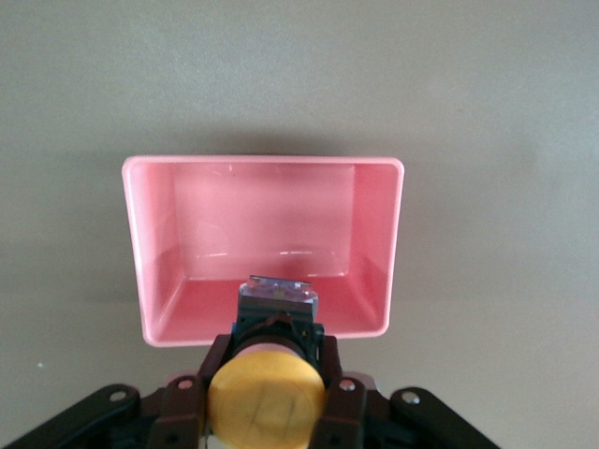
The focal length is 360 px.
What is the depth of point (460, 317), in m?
0.314
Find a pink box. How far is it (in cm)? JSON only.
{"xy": [215, 220], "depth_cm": 26.1}
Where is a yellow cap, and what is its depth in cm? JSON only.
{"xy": [267, 393], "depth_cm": 11.3}
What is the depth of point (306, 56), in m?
0.238
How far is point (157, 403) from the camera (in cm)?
11.3
